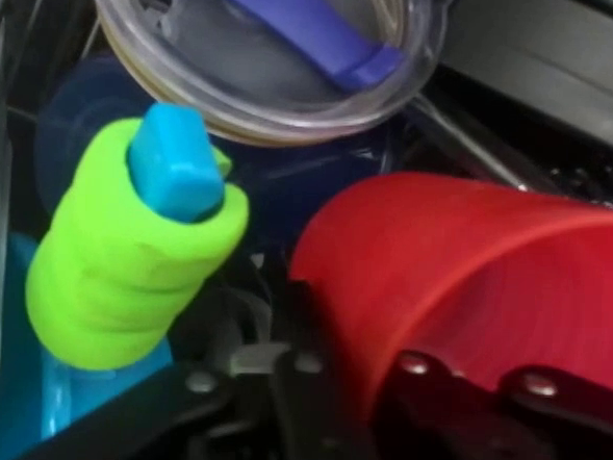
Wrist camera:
Is the spot at pixel (109, 453) more in the foreground than the spot at pixel (211, 45)?

yes

Find the distance between the cup at (538, 298) and the camera. Measure in inches.

approximately 7.5 inches

In this photo, does the lid at (267, 19) lie less than 10 inches from the point the shot was taken from?

yes

What's the 3D distance the lid at (267, 19) to the cup at (538, 298)? Measure in inches.

approximately 3.6 inches

distance from camera to the spot at pixel (299, 445)? Measure in inches.

approximately 3.9 inches

Check if the spot at pixel (440, 229) is closer to camera than the spot at pixel (603, 92).

yes

The spot at pixel (165, 382) closer than the spot at pixel (153, 179)?

yes

